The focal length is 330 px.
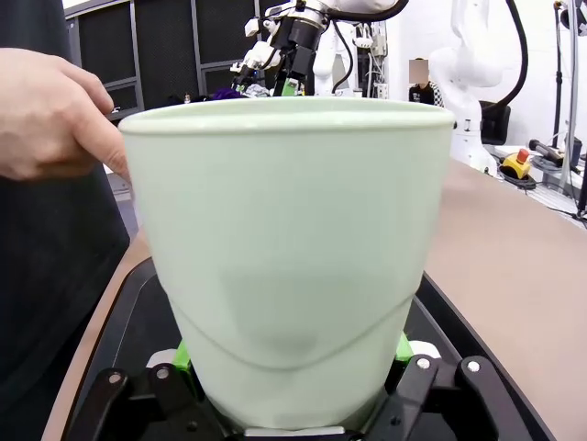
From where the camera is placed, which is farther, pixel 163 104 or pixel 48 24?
pixel 163 104

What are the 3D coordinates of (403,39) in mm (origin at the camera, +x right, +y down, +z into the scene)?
(1446, -2453, 3731)

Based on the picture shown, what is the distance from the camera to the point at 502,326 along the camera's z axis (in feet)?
0.68

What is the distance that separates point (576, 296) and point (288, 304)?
0.992 ft

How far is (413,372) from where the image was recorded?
91 millimetres

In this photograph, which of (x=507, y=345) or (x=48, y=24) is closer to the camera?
(x=507, y=345)

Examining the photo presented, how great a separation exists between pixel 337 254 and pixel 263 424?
0.06m

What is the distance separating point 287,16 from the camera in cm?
56.8

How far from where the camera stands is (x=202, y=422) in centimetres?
7.4

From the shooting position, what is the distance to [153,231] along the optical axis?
0.220 feet

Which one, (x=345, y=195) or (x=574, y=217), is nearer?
(x=345, y=195)

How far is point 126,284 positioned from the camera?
0.28 m

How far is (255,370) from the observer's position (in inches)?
2.95

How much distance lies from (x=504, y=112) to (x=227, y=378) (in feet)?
10.85

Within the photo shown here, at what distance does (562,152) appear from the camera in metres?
0.89

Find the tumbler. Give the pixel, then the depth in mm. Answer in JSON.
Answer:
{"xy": [293, 249], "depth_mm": 57}

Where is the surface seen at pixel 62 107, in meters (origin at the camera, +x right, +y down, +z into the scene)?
(-0.121, -0.062, 0.137)

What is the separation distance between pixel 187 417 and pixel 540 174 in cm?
125.2
